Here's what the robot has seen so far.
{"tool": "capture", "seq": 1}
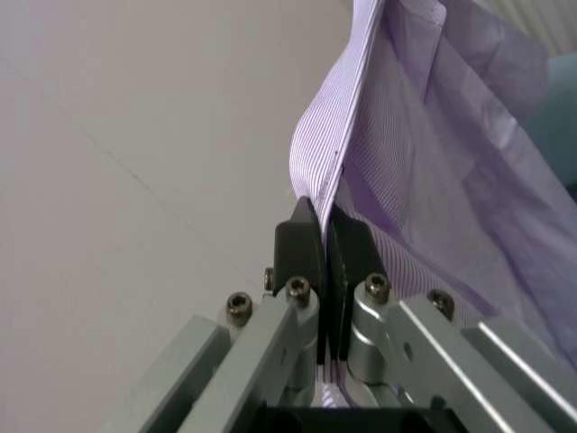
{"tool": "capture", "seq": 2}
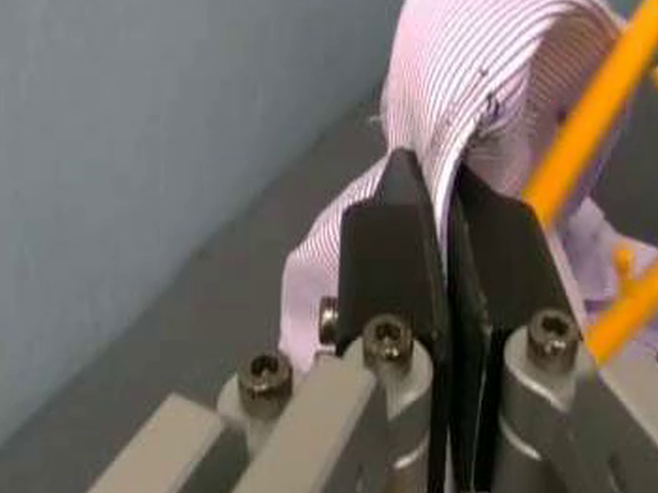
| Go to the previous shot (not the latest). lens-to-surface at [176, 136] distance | 58.3 centimetres |
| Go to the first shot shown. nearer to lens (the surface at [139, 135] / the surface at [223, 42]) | The surface at [139, 135] |
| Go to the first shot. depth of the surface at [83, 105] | 51.3 centimetres |
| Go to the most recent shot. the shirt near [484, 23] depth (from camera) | 12.4 centimetres |
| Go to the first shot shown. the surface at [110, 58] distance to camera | 54.2 centimetres |
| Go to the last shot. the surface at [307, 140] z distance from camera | 66.1 centimetres |
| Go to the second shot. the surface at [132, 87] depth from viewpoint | 50.2 centimetres |
